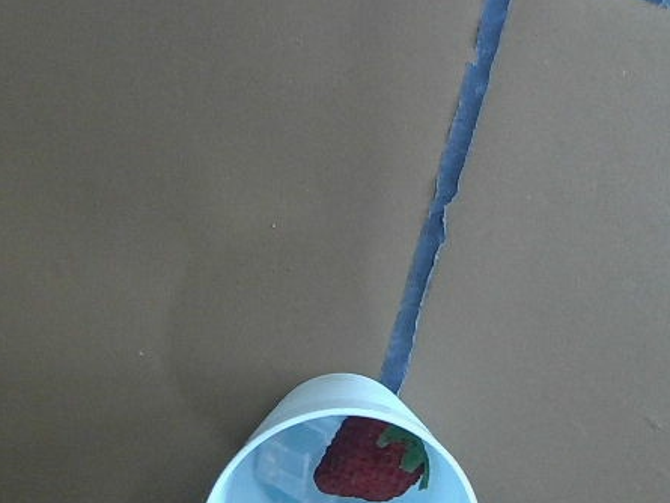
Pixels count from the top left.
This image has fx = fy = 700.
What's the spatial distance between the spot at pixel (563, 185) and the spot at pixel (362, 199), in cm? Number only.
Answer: 7.9
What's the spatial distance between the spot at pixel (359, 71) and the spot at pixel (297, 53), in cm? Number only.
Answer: 2.4
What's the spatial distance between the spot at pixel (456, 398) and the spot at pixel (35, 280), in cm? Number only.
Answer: 16.6
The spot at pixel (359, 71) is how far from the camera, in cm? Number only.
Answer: 26.5
